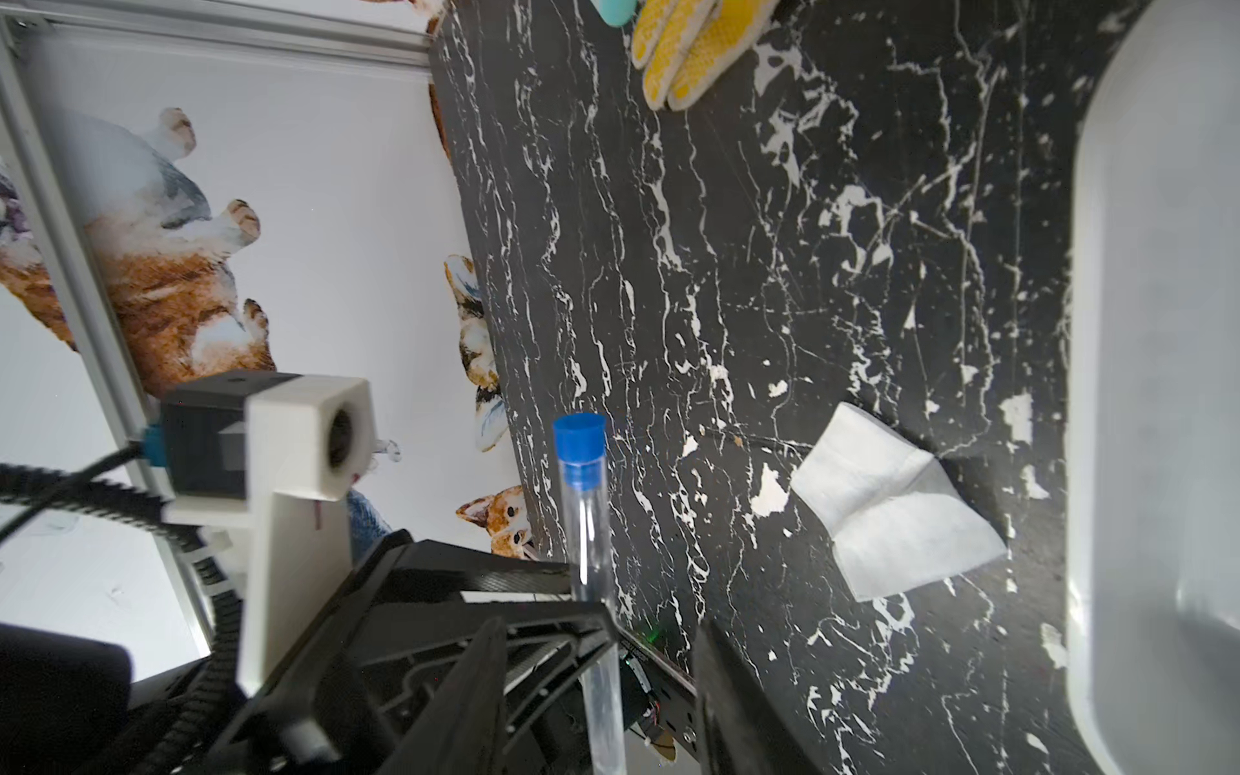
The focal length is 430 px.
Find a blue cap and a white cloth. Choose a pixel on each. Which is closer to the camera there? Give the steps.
Blue cap: pixel (578, 429), depth ~ 12.9 cm
White cloth: pixel (876, 488), depth ~ 23.4 cm
Comparison: 12.9 < 23.4
Closer: blue cap
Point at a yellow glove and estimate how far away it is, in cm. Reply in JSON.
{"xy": [691, 36], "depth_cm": 24.9}
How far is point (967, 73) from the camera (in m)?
0.173
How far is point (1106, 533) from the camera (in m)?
0.129
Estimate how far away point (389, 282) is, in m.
0.611
